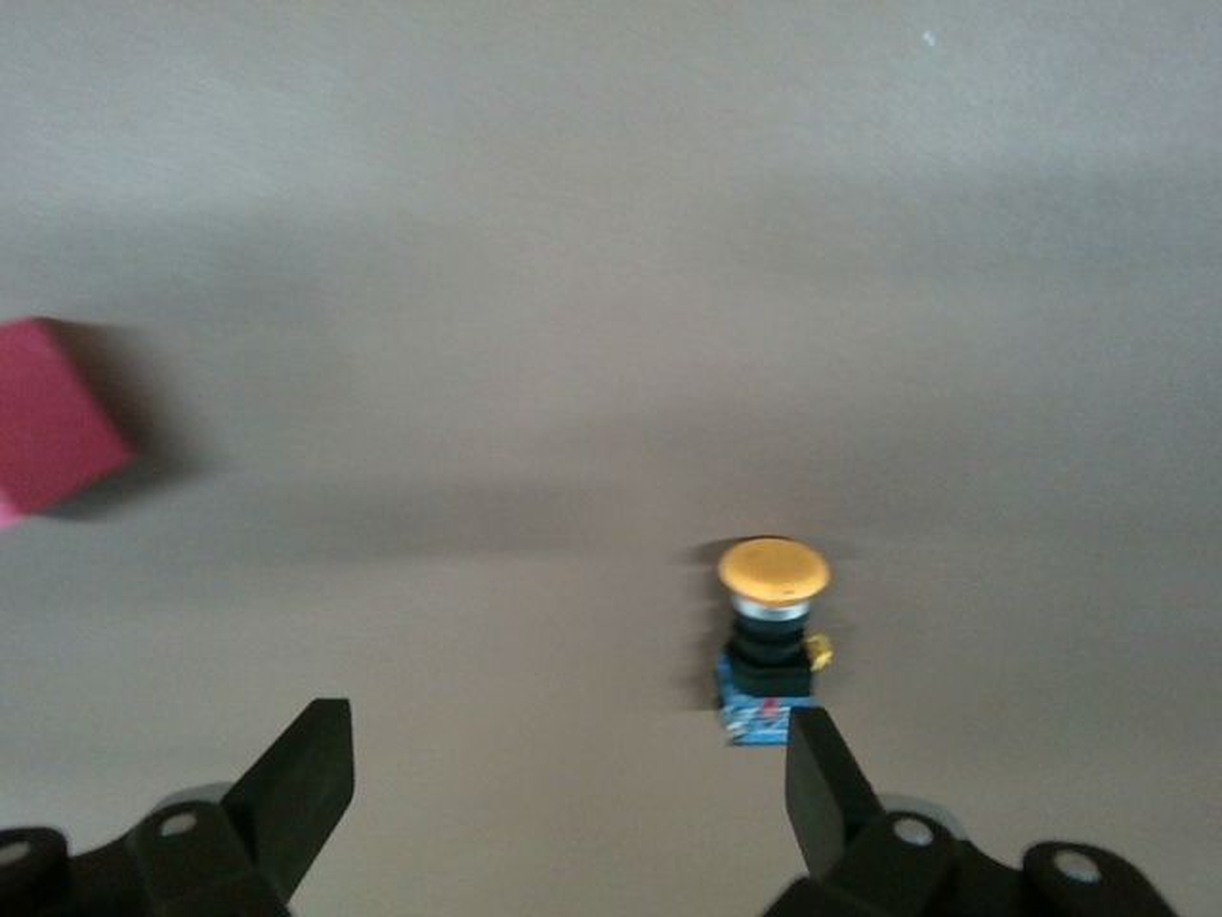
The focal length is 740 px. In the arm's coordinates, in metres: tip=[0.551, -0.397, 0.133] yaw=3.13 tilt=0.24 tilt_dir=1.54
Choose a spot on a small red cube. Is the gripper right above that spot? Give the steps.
Small red cube: pixel (62, 444)
Spot straight below the gripper: (591, 514)
Offset right in the image ≈ -0.179 m
Offset up in the image ≈ 0.043 m
Image right, in the arm's axes = (cos(yaw), sin(yaw)) = (cos(3.13), sin(3.13)) = (-1.000, 0.012)
Image up, in the arm's axes = (-sin(yaw), cos(yaw)) = (-0.012, -1.000)
Move = offset right × image right + offset up × image up = -0.179 × (-1.000, 0.012) + 0.043 × (-0.012, -1.000) = (0.178, -0.045) m
New position = tip + move = (0.551, -0.397) + (0.178, -0.045) = (0.729, -0.442) m
Length of the move = √(0.178² + (-0.045)²) = 0.184 m
Lined up (within 0.02 m)? 0.184 ≥ 0.02, so no
